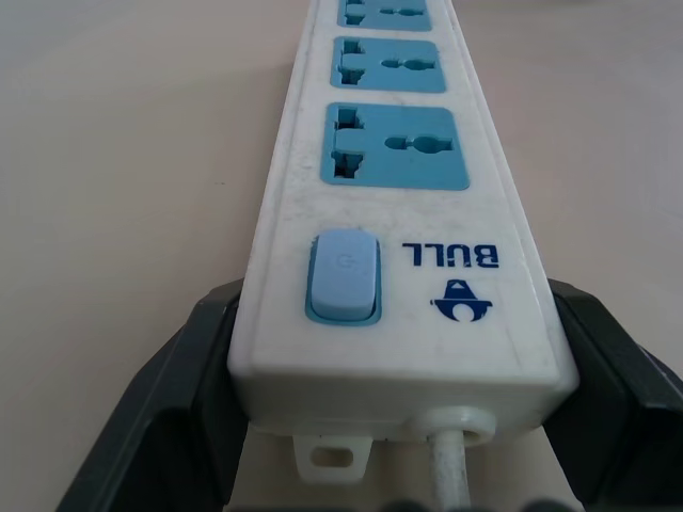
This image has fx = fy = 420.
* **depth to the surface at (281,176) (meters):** 0.09
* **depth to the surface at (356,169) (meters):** 0.10
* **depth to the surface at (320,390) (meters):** 0.07
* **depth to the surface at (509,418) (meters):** 0.07
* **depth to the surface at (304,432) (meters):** 0.08
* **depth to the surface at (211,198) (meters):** 0.14
